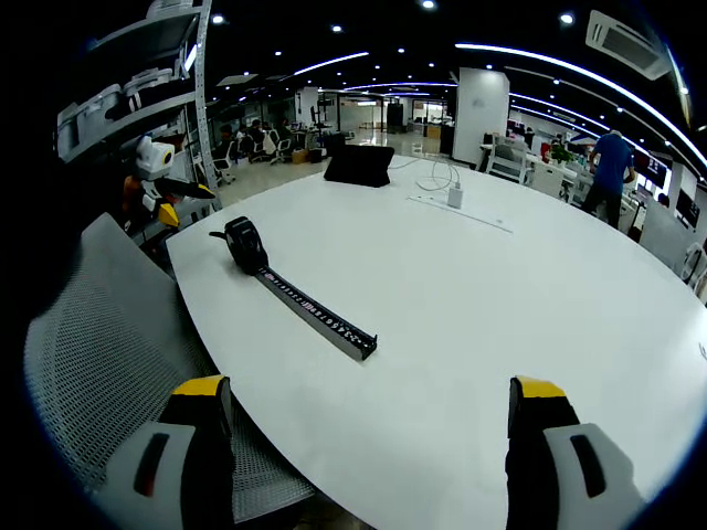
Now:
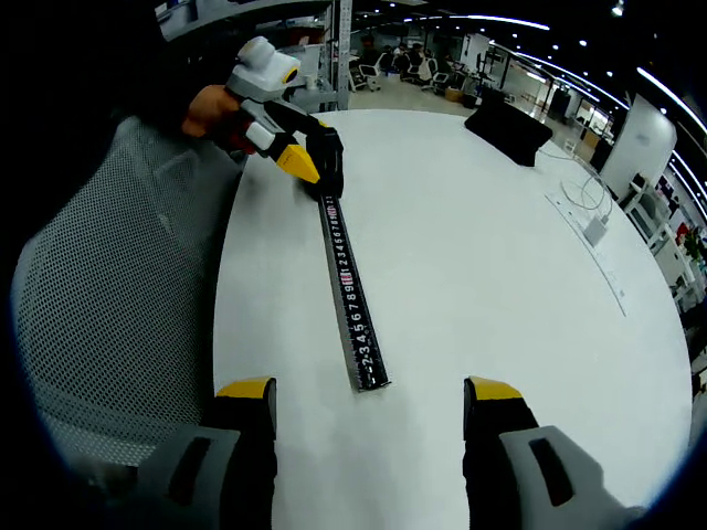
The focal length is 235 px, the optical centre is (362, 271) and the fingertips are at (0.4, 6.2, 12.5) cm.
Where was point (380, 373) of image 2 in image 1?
[368, 339]
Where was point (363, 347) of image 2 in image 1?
[346, 333]
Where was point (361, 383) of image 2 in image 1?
[360, 350]
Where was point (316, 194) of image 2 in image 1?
[251, 272]
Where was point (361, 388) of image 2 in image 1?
[364, 357]
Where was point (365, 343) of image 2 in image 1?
[345, 331]
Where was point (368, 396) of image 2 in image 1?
[370, 359]
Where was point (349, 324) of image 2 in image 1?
[328, 326]
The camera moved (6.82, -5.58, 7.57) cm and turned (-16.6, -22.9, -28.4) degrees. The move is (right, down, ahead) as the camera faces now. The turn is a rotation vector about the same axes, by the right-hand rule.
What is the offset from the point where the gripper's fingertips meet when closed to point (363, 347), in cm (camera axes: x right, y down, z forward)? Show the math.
In image 1: (346, 333)
Lens distortion: small
With the camera's turn undone = (346, 333) rotated by (16.6, 22.9, 28.4) degrees = (427, 275)
Disparity in y = 275 − 347 = -72 px
Pixels from centre = 275 − 271 = 4 px
Depth = (focal length × move down − pixels from centre × move ahead) ÷ disparity = (235 × (-5.58) − 4 × 7.57) ÷ (-72) = (-1311.3 − 30.28) ÷ (-72) = -1341.58 ÷ (-72) = 18.6 cm
Right of the camera ≈ 0.1 cm
Down from the camera ≈ 6.2 cm
Offset = (right, down, depth) − fingertips = (0.1, 6.2, 18.6) − (0.4, 6.2, 12.5) = (-0.3, 0.0, 6.1) cm
Between the fingers? no
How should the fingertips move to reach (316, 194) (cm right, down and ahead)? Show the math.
In image 1: (251, 272)
Lens distortion: too large to triangulate
Depth by eye ≈ 29.1 cm
Right of the camera ≈ -6.0 cm
Down from the camera ≈ -10.0 cm
Offset = (right, down, depth) − fingertips = (-6.0, -10.0, 29.1) − (0.4, 6.2, 12.5) = (-6.4, -16.2, 16.6) cm
Between the fingers? no
